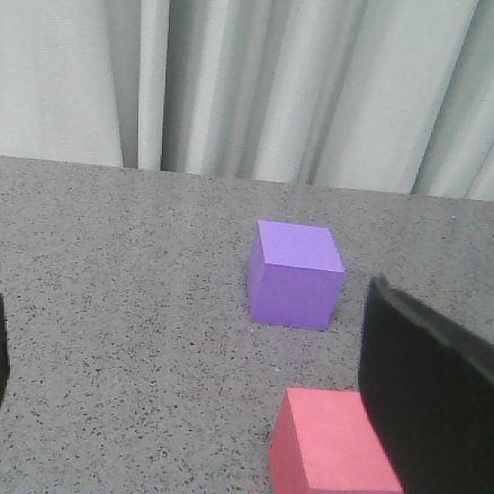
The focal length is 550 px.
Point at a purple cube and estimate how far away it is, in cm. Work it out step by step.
Pixel: (295, 275)
Endpoints: (288, 325), (301, 225)
Size in the image = √((301 - 288)² + (325 - 225)²) = 101 px
Physical size ≈ 8.2 cm
Distance from the camera = focal length · physical size / size in the image = 550 · 8.2 / 101 = 44.7 cm
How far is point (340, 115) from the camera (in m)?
0.661
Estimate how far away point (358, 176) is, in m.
0.672
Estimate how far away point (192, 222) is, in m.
0.561
